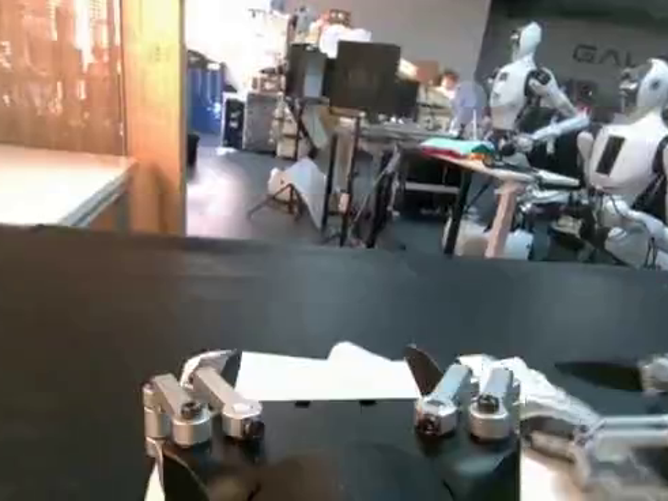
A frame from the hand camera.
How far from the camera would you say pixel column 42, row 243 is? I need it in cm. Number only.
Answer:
54.1
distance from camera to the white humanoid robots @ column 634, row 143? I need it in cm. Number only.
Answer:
201.3
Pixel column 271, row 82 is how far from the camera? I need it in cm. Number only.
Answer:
631.1
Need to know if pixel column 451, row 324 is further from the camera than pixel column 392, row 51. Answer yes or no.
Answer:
no
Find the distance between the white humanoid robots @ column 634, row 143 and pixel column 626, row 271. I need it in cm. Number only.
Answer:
160.4
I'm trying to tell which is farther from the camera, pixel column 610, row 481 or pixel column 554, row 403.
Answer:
pixel column 554, row 403
